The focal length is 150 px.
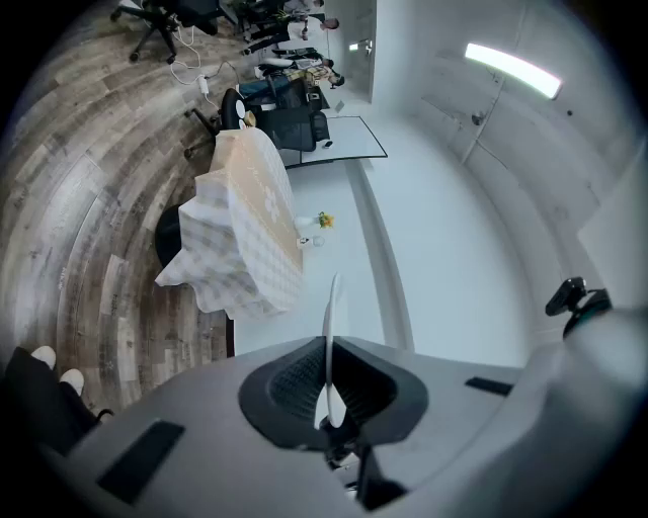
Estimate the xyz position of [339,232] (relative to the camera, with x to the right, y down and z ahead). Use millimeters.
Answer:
(133, -231, 1345)

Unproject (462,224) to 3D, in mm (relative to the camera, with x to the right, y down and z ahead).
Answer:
(1291, -321, 1141)

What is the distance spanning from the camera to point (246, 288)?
18.48 inches

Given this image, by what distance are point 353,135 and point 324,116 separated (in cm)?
49.2

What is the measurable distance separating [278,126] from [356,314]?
176.1 cm

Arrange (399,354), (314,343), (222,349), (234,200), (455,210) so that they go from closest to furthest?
1. (399,354)
2. (314,343)
3. (234,200)
4. (222,349)
5. (455,210)

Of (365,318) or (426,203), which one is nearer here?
(365,318)

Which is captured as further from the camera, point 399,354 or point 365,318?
point 365,318

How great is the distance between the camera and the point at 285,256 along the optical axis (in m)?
0.808

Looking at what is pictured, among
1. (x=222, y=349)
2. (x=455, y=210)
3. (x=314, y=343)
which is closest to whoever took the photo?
(x=314, y=343)

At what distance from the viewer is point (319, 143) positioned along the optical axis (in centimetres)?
147.2

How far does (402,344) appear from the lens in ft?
3.070

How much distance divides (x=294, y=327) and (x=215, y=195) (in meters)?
0.973

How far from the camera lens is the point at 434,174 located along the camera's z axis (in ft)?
4.628

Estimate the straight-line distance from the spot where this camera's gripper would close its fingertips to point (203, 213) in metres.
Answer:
0.452

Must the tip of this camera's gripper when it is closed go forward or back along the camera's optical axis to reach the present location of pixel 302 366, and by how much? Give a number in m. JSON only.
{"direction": "back", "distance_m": 0.037}

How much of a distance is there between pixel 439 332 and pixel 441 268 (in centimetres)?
47.0

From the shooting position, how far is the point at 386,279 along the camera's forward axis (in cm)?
114.3

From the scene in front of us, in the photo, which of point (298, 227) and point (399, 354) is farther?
point (298, 227)

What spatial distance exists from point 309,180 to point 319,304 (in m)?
1.351

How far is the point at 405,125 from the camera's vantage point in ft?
6.323

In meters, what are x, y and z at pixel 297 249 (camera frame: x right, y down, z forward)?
(-0.203, -0.065, 1.118)

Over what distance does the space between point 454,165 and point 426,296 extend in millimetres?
1880

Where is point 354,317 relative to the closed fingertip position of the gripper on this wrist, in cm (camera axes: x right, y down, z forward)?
(20.9, 37.2, 94.2)

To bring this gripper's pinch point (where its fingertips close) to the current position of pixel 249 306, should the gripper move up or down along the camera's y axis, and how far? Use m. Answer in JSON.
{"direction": "down", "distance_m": 0.132}

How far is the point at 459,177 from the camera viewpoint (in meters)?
1.388

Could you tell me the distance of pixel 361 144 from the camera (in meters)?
1.427
